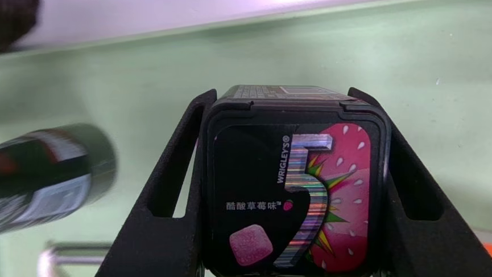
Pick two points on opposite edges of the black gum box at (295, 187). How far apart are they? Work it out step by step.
Actual size ≈ 4.4 cm
Opposite edges: (203, 179), (381, 196)
Size in pixels = √((381 − 203)² + (196 − 179)²) = 179 px
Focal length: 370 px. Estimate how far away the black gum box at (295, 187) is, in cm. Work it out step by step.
Distance = focal length × actual size / size in pixels = 370 × 4.4 / 179 = 9.1 cm
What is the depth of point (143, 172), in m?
0.215
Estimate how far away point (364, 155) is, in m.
0.089
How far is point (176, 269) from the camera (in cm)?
7.3
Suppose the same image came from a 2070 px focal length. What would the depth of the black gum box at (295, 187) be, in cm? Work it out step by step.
Distance = focal length × actual size / size in pixels = 2070 × 4.4 / 179 = 50.9 cm
